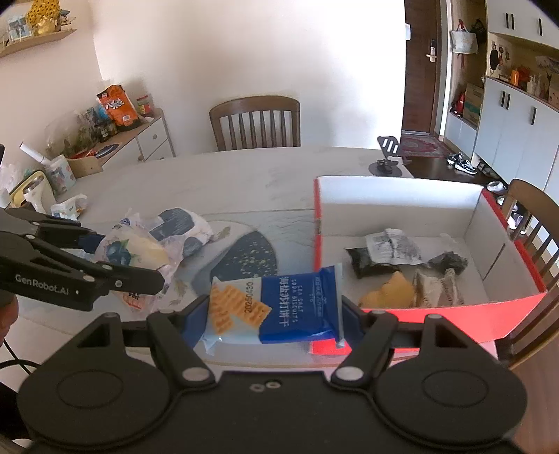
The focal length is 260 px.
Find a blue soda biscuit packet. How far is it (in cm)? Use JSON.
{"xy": [296, 308], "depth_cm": 12.3}
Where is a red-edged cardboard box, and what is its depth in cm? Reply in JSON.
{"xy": [461, 212], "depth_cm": 34.4}
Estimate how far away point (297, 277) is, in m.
0.135
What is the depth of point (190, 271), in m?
0.394
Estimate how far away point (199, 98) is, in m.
1.181
